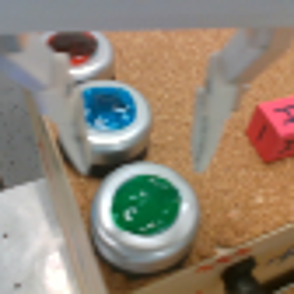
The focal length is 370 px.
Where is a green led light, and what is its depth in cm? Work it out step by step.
Pixel: (145, 204)
Opposite edges: (113, 204), (180, 204)
Span in pixels = 180 - 113 = 67 px
Physical span ≈ 4.0 cm
Distance from the camera = focal length * physical span / span in pixels = 370 * 4.0 / 67 = 22.1 cm
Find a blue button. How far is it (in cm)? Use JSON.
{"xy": [106, 110], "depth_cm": 26.0}
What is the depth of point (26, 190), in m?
0.744
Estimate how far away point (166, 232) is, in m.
0.213
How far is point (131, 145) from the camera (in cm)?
25.3
